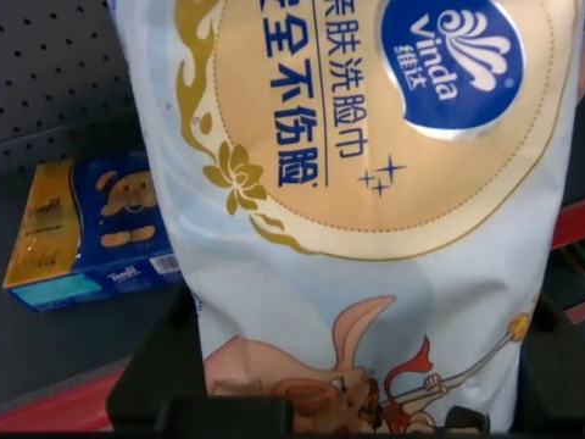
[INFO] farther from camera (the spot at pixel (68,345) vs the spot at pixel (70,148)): the spot at pixel (70,148)
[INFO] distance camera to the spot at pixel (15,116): 47 cm
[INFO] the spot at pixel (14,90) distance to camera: 45 cm
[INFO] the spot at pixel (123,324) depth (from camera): 35 cm
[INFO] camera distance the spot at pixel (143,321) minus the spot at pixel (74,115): -14 cm
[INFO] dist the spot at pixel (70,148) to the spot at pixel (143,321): 28 cm
